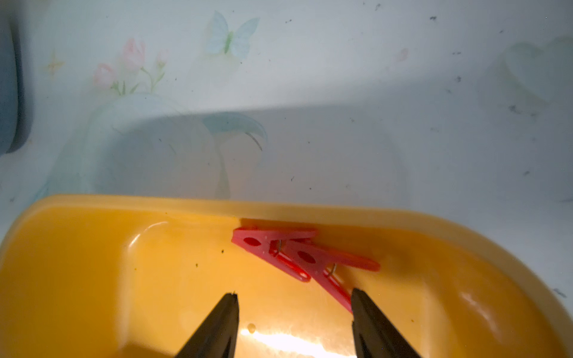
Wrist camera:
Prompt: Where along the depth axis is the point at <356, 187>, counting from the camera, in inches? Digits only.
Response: 5.2

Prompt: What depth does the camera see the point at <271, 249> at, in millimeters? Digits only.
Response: 131

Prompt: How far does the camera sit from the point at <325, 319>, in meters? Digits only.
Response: 0.130

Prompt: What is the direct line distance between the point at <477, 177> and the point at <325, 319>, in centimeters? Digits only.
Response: 12.2

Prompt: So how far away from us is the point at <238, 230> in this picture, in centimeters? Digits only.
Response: 13.5

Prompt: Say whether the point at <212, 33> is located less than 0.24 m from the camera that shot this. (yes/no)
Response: Yes

